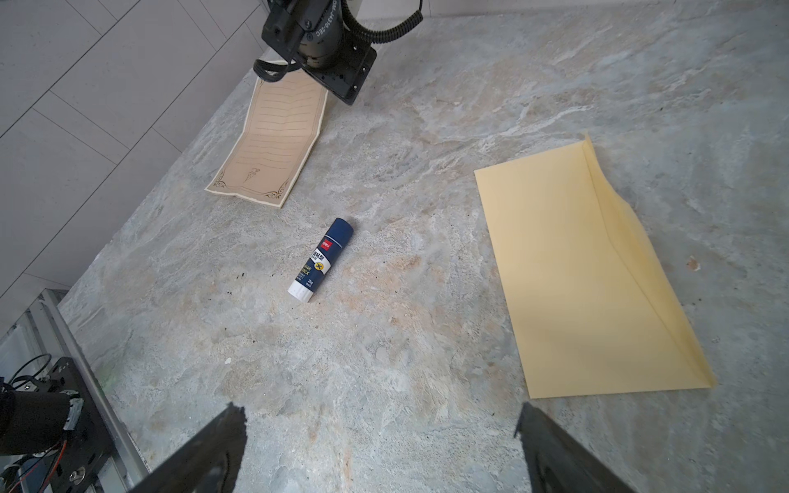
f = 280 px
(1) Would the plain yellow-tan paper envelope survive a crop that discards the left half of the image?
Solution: Yes.
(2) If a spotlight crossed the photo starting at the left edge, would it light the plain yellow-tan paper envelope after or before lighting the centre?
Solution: After.
